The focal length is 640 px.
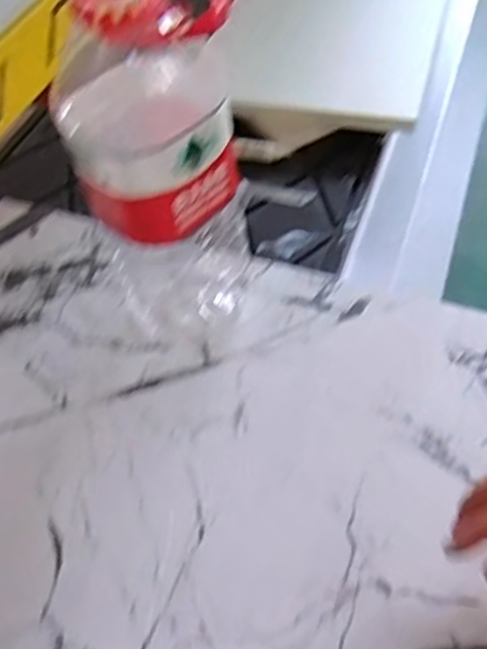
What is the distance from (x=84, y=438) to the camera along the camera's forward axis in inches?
20.22

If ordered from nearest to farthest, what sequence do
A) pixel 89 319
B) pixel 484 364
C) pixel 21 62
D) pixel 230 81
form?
pixel 21 62 < pixel 484 364 < pixel 89 319 < pixel 230 81

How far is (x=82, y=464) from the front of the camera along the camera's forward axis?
500 mm

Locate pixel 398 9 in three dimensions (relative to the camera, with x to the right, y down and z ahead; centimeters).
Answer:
(30.6, -62.0, 125.7)

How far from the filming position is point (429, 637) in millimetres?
403

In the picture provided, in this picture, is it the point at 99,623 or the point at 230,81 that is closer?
the point at 99,623

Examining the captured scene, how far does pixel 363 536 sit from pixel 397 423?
9.4 cm

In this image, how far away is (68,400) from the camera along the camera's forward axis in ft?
1.767

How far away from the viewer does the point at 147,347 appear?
56.2 cm

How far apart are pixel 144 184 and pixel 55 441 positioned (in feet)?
0.763

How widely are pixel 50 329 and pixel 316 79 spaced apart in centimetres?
95.7

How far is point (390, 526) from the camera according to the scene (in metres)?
0.448

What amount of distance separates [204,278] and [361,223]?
0.589 ft

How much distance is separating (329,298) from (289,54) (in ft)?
2.927

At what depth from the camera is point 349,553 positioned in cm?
43.9

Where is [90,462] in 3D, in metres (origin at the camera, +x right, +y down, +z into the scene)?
(-0.119, 0.108, 0.501)

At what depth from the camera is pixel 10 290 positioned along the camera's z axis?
0.621 meters

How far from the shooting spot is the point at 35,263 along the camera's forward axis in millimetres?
640

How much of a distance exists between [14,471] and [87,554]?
3.76 inches

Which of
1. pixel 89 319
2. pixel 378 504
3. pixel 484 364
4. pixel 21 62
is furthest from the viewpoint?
pixel 89 319

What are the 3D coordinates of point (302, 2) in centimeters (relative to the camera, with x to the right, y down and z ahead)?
(11.6, -63.4, 126.1)

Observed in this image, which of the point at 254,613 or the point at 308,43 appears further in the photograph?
the point at 308,43

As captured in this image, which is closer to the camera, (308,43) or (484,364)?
(484,364)
